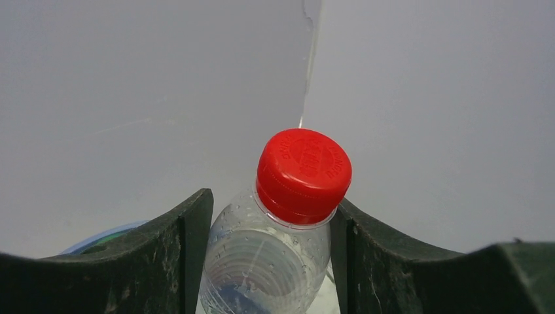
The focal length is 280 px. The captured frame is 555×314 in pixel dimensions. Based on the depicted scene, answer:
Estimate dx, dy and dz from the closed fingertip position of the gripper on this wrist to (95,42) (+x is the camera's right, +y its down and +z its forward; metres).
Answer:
(-0.169, -0.130, 0.118)

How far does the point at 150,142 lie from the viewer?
0.367m

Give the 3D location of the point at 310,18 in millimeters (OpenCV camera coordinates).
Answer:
(44, -198, 398)

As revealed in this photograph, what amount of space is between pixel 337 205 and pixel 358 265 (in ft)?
0.100

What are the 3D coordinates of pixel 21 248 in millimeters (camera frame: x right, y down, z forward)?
(-327, 114, 356)

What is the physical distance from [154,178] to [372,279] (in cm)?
39.0

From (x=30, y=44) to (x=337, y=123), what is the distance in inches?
14.82

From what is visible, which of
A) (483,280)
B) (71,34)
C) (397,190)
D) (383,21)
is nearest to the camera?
(483,280)

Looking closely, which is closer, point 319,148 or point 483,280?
point 483,280

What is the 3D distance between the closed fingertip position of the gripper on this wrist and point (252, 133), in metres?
0.322

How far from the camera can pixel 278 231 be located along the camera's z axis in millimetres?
120

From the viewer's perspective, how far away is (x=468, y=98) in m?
0.283

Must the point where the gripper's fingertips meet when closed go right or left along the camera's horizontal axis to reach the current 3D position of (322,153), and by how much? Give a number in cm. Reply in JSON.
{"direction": "right", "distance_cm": 2.3}

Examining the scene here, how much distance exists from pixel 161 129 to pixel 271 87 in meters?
0.168

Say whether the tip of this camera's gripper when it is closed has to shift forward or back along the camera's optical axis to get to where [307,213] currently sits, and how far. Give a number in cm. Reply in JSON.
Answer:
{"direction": "back", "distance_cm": 4.1}

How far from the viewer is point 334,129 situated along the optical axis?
0.467m

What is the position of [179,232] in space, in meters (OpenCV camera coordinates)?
(-0.035, 0.026, 0.099)

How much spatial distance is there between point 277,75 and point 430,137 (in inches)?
8.82

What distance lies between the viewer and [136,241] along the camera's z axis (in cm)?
8.1

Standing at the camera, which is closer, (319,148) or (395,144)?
(319,148)

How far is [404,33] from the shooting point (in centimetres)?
31.6

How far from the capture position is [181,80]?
34.0 centimetres

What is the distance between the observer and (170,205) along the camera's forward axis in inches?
18.08

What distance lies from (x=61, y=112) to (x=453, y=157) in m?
0.420

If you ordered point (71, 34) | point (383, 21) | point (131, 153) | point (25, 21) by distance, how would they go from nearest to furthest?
1. point (25, 21)
2. point (71, 34)
3. point (383, 21)
4. point (131, 153)

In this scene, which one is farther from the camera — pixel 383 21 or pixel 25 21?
pixel 383 21

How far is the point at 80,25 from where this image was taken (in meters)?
0.253
